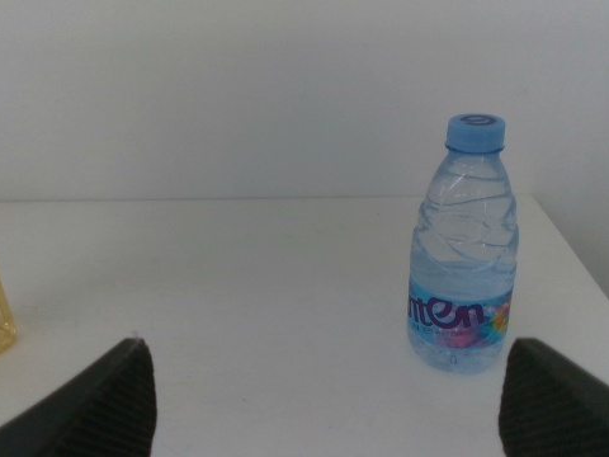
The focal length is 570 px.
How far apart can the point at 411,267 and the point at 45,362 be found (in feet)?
0.858

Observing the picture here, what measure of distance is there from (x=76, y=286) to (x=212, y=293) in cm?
11.9

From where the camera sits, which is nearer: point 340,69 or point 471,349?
point 471,349

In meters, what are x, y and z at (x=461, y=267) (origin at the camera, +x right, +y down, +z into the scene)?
(0.093, 0.023, 0.341)

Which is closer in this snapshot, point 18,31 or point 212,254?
point 212,254

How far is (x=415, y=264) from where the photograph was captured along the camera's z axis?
363mm

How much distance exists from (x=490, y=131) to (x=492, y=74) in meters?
0.294

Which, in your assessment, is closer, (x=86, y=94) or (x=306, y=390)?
(x=306, y=390)

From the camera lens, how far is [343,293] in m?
0.471

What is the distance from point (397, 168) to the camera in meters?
0.628

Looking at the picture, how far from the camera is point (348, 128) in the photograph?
0.607 metres

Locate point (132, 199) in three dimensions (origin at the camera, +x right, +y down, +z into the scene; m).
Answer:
(-0.196, -0.033, 0.652)

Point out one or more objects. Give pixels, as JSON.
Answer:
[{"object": "water bottle", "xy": [464, 248]}]

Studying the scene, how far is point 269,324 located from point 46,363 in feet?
0.521

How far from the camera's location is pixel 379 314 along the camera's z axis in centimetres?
44.7

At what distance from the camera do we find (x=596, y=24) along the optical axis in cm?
54.9

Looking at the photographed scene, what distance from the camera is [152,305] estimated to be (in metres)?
0.459

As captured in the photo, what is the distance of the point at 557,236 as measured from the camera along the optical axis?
0.560 m
